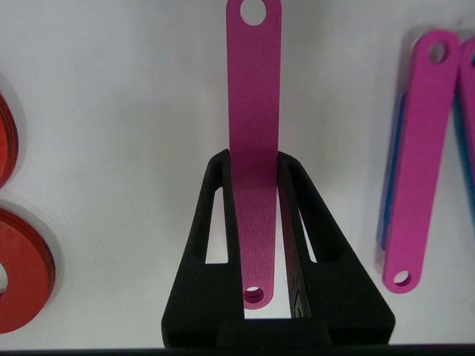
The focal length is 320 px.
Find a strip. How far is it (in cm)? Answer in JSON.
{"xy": [253, 74], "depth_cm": 10.7}
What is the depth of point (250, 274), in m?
0.136
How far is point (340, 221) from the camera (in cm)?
16.8
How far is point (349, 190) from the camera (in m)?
0.163
